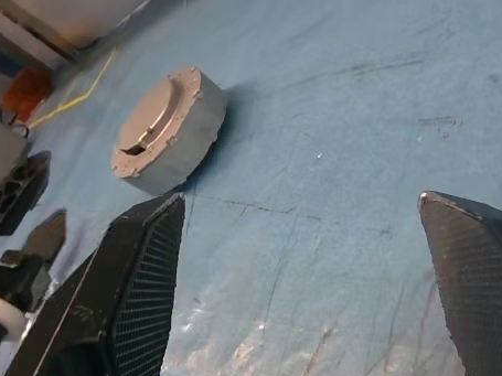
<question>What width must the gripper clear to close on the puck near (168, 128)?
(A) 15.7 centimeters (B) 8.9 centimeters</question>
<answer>B</answer>
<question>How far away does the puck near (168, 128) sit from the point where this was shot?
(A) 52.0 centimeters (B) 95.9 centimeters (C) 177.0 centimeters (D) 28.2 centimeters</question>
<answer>D</answer>
